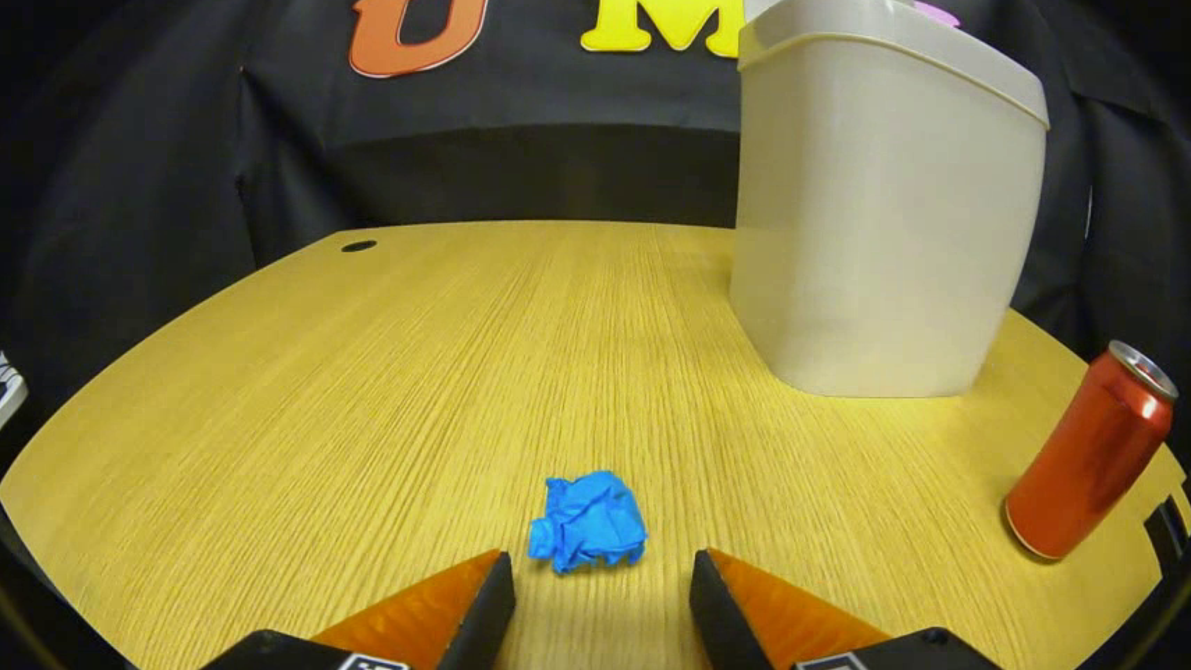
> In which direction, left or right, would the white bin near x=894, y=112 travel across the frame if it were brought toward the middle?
Left
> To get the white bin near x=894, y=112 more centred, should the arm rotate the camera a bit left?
No
